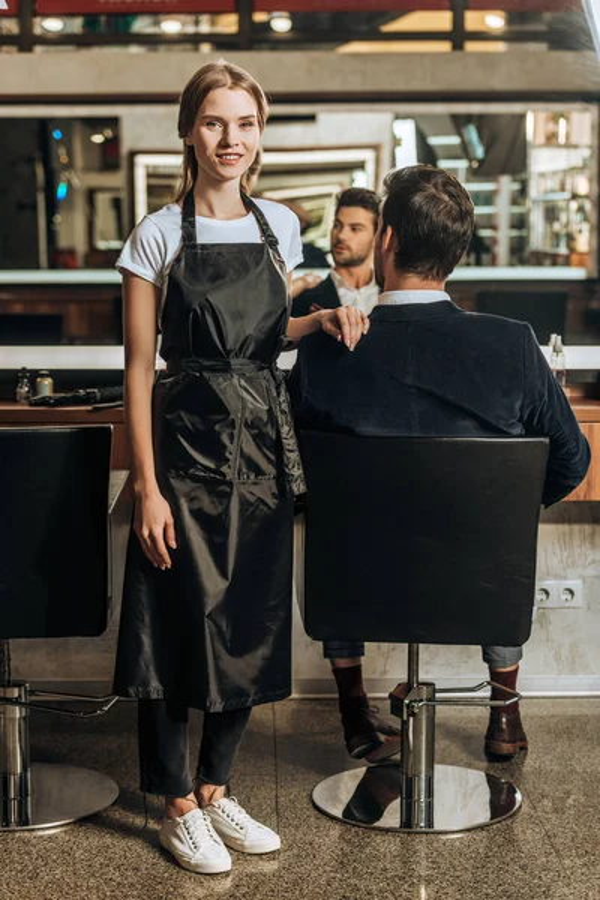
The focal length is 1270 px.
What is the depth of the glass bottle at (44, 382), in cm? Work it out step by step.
Opposite edges: (44, 370), (44, 396)
Physical size ≈ 8.4 cm
Size in pixels = 396 − 370 = 26 px
Distance = focal length × physical size ÷ size in pixels = 1270 × 8.4 ÷ 26 = 410.3 cm
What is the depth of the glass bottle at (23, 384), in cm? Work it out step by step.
Opposite edges: (23, 368), (23, 404)
Physical size ≈ 11.3 cm
Size in pixels = 404 − 368 = 36 px
Distance = focal length × physical size ÷ size in pixels = 1270 × 11.3 ÷ 36 = 398.6 cm
